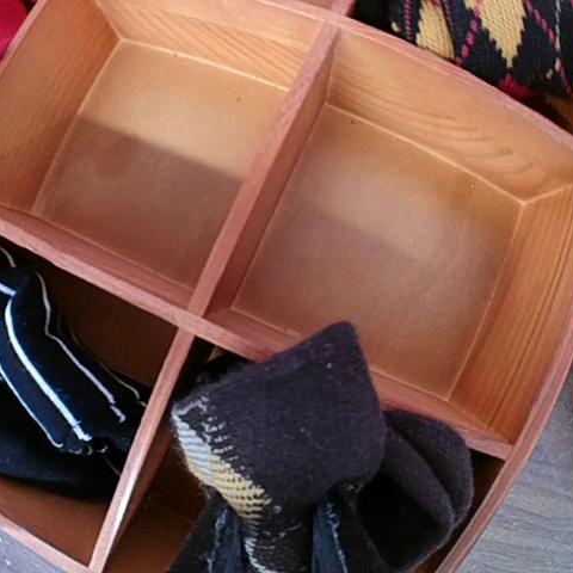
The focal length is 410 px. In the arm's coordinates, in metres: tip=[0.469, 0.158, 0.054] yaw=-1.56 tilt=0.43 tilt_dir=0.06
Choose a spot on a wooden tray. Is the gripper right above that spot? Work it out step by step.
Wooden tray: pixel (412, 229)
Where the gripper would land: (277, 501)
Gap right in the picture ~ 0.048 m
Gap up in the picture ~ 0.073 m
Picture right, in the arm's axes = (cos(yaw), sin(yaw)) = (cos(-1.56), sin(-1.56)) = (0.011, -1.000)
Picture up, in the arm's axes = (-sin(yaw), cos(yaw)) = (1.000, 0.011)
Move = gap right * picture right + gap up * picture up = 0.048 * (0.011, -1.000) + 0.073 * (1.000, 0.011) = (0.074, -0.047) m
Target = tip + move = (0.469, 0.158) + (0.074, -0.047) = (0.543, 0.111) m
Distance to move = sqrt(0.074**2 + (-0.047)**2) = 0.088 m
Lined up (within 0.02 m)? 0.088 >= 0.02, so no
